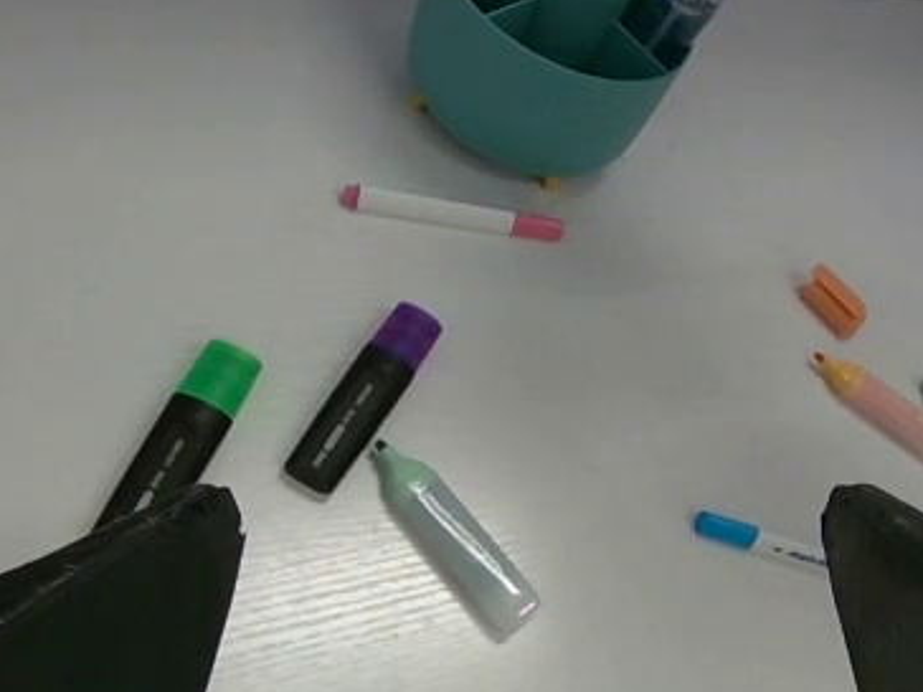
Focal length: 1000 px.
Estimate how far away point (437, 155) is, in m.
0.551
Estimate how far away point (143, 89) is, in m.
0.495
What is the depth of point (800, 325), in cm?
59.9
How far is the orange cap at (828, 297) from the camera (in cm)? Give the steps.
Real size ≈ 4.0 cm
Edge pixels: (812, 281), (858, 327)
Apparent size = √((858 − 812)² + (327 − 281)²) = 65 px
Depth = focal length × real size / apparent size = 1000 × 4.0 / 65 = 61.5 cm
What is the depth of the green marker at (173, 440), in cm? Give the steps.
Real size ≈ 2.5 cm
Edge pixels: (152, 427), (206, 460)
Apparent size = √((206 − 152)² + (460 − 427)²) = 63 px
Depth = focal length × real size / apparent size = 1000 × 2.5 / 63 = 39.7 cm
